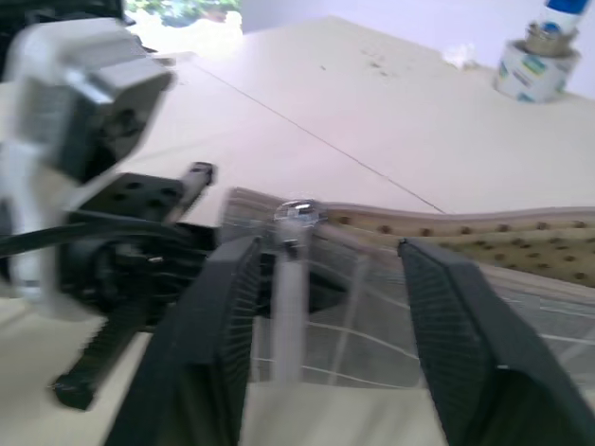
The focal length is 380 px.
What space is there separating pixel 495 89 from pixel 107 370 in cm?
57.7

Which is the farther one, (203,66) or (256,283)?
(203,66)

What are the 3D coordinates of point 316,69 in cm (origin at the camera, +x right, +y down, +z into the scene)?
(3.0, -24.0, 58.2)

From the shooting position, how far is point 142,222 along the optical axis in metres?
0.143

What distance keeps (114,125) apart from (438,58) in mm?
630

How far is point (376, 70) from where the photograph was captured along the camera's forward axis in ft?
1.898

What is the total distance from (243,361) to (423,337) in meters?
0.040

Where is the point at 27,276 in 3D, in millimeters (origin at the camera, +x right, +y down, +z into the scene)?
(-103, 21, 140)

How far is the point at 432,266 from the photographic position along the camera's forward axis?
83 millimetres

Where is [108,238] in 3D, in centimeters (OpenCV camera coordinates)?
(-7.2, 0.6, 14.0)

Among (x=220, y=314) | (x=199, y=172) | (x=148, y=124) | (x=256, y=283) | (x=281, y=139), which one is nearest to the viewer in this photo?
(x=220, y=314)

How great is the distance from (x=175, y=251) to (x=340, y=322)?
74 millimetres

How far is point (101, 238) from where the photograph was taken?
13.8 cm

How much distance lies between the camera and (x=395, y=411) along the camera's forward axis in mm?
197

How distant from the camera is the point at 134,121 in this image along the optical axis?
126mm

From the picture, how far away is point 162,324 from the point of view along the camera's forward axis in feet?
0.214

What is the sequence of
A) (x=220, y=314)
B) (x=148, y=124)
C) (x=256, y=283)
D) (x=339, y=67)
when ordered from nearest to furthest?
(x=220, y=314), (x=256, y=283), (x=148, y=124), (x=339, y=67)

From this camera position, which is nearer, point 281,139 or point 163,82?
point 163,82

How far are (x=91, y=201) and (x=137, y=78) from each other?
0.215ft

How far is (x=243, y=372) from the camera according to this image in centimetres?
7.4

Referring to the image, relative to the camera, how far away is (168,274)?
5.94 inches

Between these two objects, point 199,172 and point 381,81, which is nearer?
point 199,172
